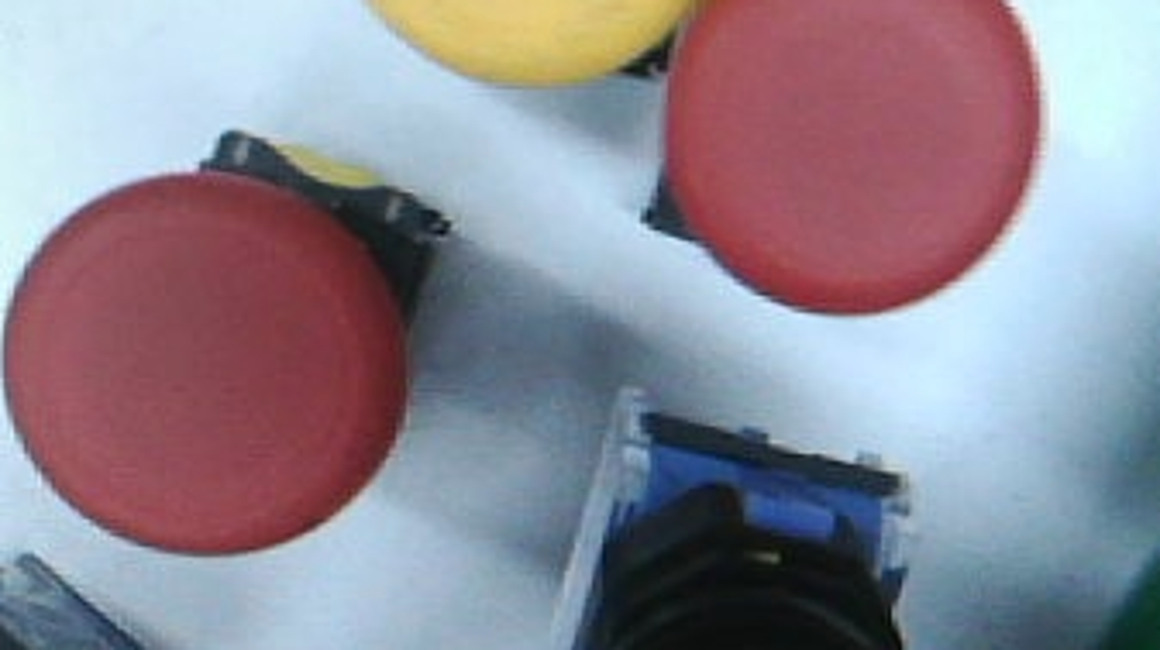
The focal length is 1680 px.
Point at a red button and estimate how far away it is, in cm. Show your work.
Position in the image: (851, 132)
Opposite edges: (669, 120), (1037, 120)
Apparent size = 1037 - 669 = 368 px
Real size: about 3.7 cm
Distance from the camera = focal length * real size / apparent size = 1680 * 3.7 / 368 = 16.9 cm
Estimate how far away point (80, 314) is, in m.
0.164
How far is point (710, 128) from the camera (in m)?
0.166
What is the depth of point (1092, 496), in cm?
25.6
